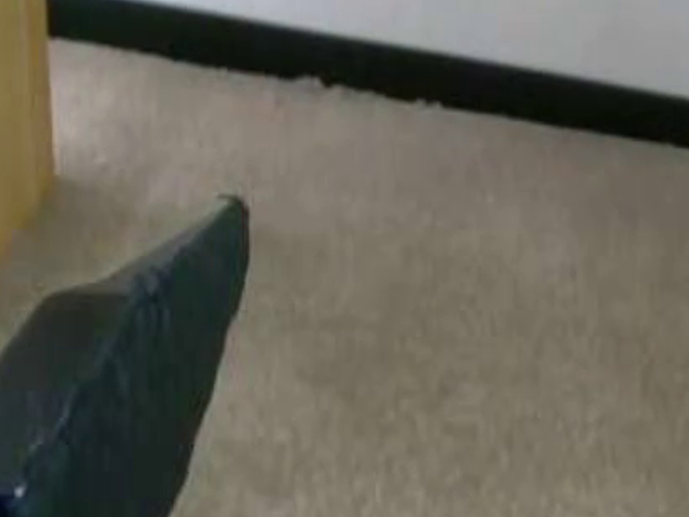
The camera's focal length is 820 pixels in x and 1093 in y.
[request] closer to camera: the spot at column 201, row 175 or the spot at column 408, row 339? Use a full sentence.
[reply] Looking at the spot at column 201, row 175 and the spot at column 408, row 339, what sits nearer the lens is the spot at column 408, row 339.
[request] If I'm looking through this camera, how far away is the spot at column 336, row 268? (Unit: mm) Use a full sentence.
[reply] In this image, the depth of the spot at column 336, row 268 is roughly 757 millimeters.
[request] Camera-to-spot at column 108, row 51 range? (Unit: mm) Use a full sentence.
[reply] From the viewpoint of this photo, the spot at column 108, row 51 is 1040 millimeters away.
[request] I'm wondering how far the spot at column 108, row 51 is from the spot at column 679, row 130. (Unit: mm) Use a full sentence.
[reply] The segment joining the spot at column 679, row 130 and the spot at column 108, row 51 has a length of 716 millimeters.
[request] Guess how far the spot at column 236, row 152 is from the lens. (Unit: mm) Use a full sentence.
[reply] The estimated depth of the spot at column 236, row 152 from the camera is 893 millimeters.
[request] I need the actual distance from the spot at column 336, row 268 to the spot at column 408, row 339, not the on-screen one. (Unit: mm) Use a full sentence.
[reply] A string stretched from the spot at column 336, row 268 to the spot at column 408, row 339 would measure 100 millimeters.
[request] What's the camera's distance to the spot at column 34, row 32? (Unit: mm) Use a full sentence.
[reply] The spot at column 34, row 32 is at a depth of 764 millimeters.
